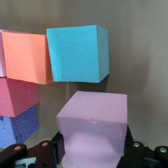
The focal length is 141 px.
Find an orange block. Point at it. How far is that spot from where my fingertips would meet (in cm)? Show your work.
Where the fingertips would meet: pixel (95, 135), depth ≈ 16.4 cm
Orange block: pixel (25, 57), depth ≈ 17.2 cm
Ahead = object depth − fingertip depth = 17.2 − 16.4 = 0.8 cm
Right of the fingertips ≈ -8.7 cm
Down from the fingertips ≈ -9.3 cm
Distance = √(ahead² + right² + down²) = √(0.8² + (-8.7)² + (-9.3)²) = 12.8 cm
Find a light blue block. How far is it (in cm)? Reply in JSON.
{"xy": [78, 53], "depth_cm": 15.3}
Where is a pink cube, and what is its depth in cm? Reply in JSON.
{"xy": [93, 133], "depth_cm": 12.3}
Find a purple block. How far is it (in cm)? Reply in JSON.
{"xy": [9, 129], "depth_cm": 21.1}
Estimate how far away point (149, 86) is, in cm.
20.4
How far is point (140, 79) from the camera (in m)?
0.204
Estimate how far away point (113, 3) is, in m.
0.185
